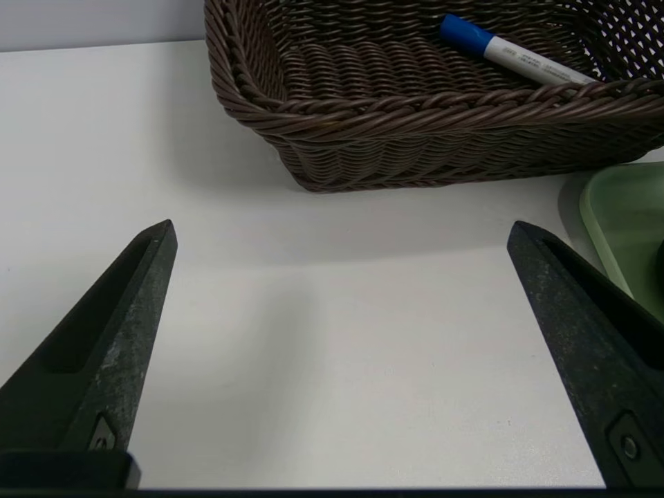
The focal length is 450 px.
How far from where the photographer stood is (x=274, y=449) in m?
0.211

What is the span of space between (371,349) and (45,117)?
0.921ft

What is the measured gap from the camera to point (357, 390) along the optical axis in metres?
0.227

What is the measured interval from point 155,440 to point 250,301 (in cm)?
8.3

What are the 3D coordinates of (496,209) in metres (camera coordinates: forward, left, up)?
(0.284, -0.102, 0.025)

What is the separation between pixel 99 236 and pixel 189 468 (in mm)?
145

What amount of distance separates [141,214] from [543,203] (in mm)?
252

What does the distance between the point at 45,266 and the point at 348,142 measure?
193 mm

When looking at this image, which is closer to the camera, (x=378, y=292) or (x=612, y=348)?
(x=612, y=348)

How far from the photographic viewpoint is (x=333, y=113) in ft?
0.606

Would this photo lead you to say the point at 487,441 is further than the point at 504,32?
No

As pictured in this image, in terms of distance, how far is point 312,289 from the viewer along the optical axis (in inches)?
9.93

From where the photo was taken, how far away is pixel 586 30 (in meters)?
0.340

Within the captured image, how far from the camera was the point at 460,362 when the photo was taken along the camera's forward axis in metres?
0.236

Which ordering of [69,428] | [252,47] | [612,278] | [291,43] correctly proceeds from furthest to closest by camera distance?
[291,43]
[612,278]
[252,47]
[69,428]

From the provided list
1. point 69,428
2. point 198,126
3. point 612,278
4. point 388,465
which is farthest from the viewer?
point 198,126

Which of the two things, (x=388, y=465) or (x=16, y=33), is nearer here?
(x=388, y=465)

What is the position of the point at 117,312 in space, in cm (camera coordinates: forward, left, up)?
(8.2, 4.1, -1.2)

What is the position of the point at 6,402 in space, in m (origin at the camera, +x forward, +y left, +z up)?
(0.064, 0.049, -0.023)

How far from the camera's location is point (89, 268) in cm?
25.2

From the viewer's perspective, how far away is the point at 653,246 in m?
0.272

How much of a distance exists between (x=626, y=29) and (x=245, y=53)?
26.4 cm

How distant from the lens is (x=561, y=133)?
0.763 ft
